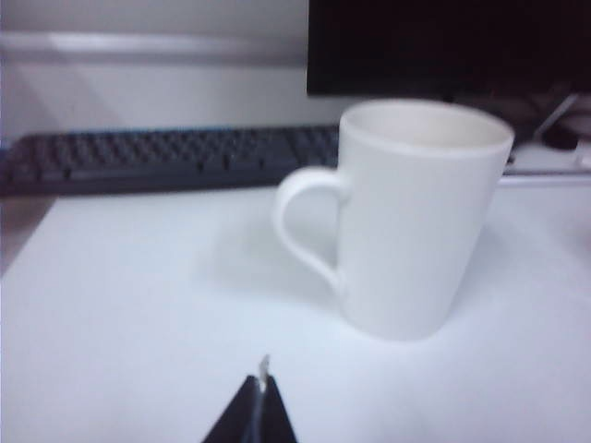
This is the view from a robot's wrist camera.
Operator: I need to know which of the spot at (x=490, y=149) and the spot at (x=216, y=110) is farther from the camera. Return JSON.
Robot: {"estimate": "spot at (x=216, y=110)"}
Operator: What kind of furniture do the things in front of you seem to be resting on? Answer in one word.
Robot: Desk
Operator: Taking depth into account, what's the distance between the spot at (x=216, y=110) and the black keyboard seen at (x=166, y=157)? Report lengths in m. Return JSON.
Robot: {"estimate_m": 0.198}
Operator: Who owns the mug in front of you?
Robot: Can't tell from the photo.
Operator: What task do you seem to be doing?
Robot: I seem to be approaching a white mug, perhaps to pick it up.
